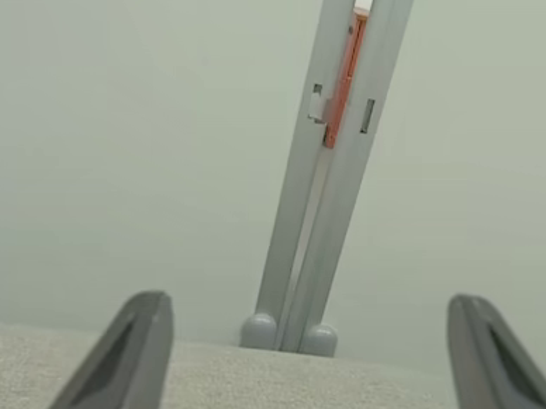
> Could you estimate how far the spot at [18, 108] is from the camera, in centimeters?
around 66.5 centimeters
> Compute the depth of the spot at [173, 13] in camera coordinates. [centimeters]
around 66.1 centimeters
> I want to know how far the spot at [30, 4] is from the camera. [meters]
around 0.639 meters
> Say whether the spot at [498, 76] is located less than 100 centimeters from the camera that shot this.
yes
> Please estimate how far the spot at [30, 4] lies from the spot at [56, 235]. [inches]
around 8.7 inches
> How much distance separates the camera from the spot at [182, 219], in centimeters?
around 72.6 centimeters
